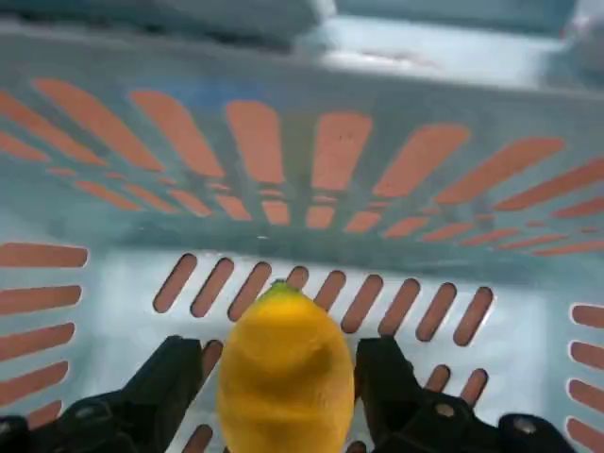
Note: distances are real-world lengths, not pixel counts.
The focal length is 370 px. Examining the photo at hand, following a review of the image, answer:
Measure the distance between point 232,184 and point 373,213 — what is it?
0.056m

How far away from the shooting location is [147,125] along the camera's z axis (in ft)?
0.279

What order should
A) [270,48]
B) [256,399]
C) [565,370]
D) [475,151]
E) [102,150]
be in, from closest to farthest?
1. [270,48]
2. [475,151]
3. [102,150]
4. [256,399]
5. [565,370]

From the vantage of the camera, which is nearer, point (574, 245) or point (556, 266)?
point (574, 245)

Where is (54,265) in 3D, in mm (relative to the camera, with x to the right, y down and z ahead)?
(-118, 17, 171)

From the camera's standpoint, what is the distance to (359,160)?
0.092m

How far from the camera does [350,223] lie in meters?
0.170

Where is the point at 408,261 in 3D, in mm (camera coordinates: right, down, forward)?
(60, 18, 214)

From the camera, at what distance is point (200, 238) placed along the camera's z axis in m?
0.213

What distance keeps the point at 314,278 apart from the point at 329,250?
19mm

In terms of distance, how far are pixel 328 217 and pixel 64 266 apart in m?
0.132

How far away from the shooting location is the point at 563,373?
192 mm

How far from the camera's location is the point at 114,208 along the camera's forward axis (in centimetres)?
18.8

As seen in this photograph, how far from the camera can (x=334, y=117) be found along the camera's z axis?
7.2 centimetres

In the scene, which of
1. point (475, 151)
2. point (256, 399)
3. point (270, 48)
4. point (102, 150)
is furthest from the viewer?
point (256, 399)

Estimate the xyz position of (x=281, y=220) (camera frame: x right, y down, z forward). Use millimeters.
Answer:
(-11, -5, 182)

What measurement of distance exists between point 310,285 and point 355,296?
0.027m

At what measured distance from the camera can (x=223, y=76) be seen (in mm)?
62

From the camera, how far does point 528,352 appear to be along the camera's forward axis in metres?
0.208

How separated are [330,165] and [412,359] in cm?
15.4

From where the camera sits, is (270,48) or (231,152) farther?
(231,152)

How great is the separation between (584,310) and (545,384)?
49mm
